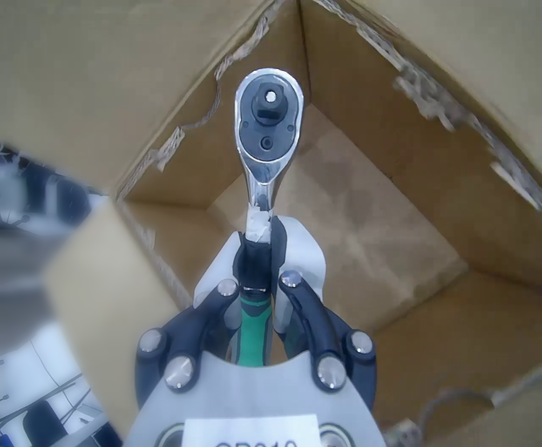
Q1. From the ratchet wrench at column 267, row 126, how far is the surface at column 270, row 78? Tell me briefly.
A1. Estimated: 0.024 m.

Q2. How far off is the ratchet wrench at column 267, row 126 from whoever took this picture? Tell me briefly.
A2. Looks like 0.108 m.

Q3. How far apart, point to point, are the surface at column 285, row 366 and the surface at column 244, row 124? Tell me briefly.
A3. I'd say 0.110 m.

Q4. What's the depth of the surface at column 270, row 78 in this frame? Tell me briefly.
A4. Looks like 0.102 m.

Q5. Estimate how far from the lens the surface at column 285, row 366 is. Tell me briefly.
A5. The depth is 0.060 m.

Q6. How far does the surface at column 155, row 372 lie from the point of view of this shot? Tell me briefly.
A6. I'd say 0.061 m.

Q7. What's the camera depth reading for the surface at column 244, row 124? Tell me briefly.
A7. Estimated at 0.110 m.

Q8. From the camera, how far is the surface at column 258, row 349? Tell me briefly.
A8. That's 0.122 m.

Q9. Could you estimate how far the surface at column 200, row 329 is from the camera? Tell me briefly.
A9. 0.071 m from the camera.

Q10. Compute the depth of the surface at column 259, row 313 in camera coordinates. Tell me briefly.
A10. I'd say 0.123 m.

